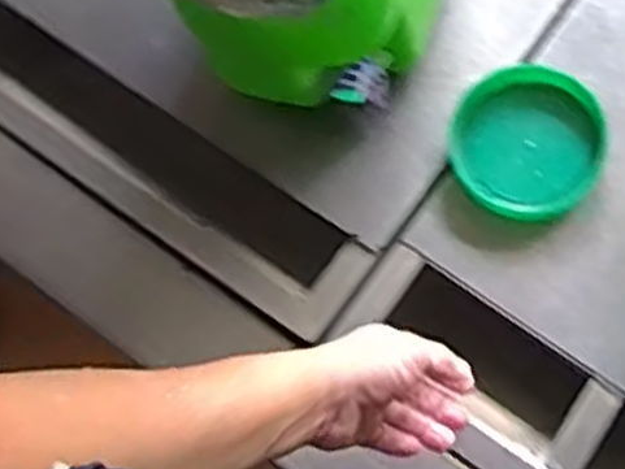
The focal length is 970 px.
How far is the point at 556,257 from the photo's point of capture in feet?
2.474

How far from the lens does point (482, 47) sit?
80.7 centimetres

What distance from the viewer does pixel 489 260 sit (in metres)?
0.765

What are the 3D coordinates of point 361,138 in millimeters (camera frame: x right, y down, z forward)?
(42, -80, 820)

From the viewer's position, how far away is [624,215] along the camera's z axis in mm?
742

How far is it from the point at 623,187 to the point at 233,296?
0.320 m

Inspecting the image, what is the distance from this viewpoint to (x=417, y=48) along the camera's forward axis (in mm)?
784

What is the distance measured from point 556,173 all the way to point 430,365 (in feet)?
0.752

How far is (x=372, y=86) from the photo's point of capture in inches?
29.65

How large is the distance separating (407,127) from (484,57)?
0.088m

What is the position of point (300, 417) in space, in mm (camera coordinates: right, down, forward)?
(-3, 99, 558)

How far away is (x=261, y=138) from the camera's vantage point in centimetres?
83.1

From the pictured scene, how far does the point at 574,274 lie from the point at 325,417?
0.885ft

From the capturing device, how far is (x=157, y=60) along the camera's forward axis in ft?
2.820

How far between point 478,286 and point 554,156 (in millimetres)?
119

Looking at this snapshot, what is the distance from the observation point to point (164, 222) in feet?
2.669

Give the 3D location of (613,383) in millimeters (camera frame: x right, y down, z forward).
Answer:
(223, 113, 709)

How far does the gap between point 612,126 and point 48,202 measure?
44.8 centimetres
